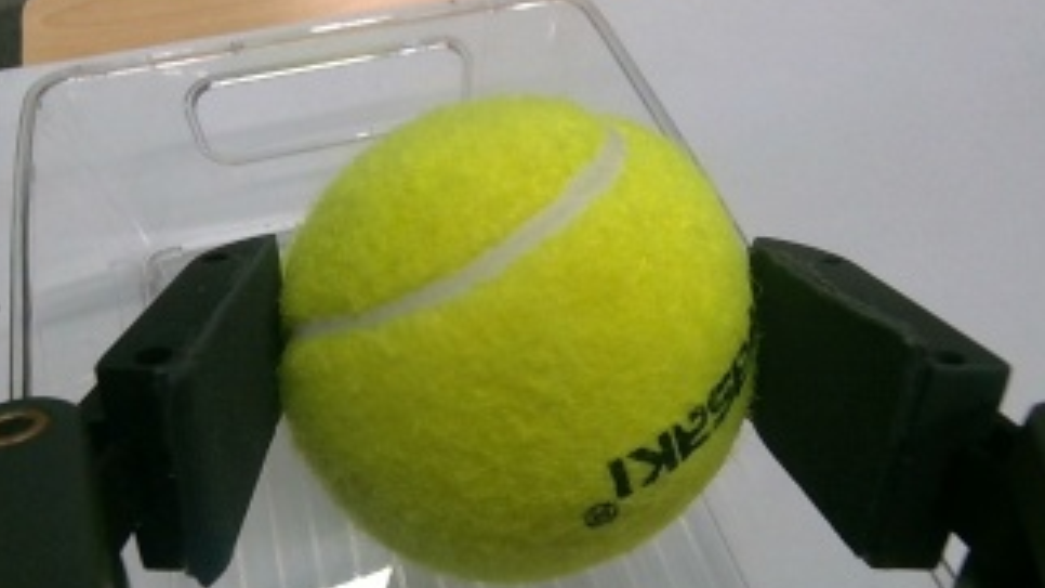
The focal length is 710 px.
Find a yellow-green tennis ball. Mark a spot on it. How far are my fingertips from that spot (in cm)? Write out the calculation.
Where the fingertips would meet: at (498, 317), depth: about 10.8 cm
Yellow-green tennis ball: at (517, 365), depth: about 6.8 cm
Forward = object depth - fingertip depth = 6.8 - 10.8 = -4.0 cm
Right of the fingertips: about 0.0 cm
Down from the fingertips: about 0.6 cm
Total distance = sqrt(forward^2 + right^2 + down^2) = sqrt((-4.0)^2 + 0.0^2 + 0.6^2) = 4.0 cm
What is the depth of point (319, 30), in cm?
20.4
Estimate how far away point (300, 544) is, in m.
0.19
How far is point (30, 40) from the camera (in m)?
0.34
